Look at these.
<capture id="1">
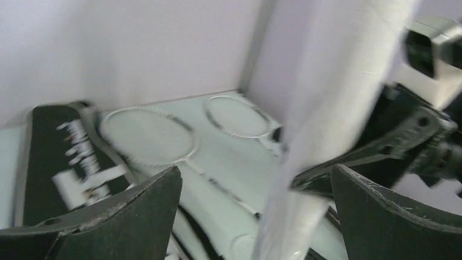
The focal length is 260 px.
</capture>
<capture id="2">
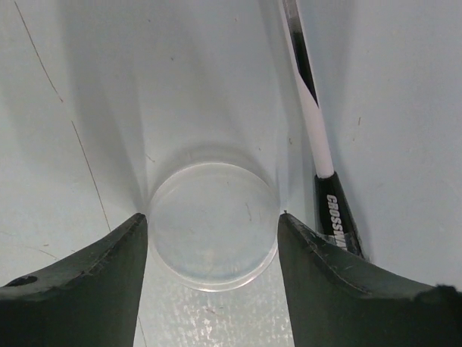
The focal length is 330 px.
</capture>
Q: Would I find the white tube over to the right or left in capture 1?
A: right
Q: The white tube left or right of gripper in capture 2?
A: right
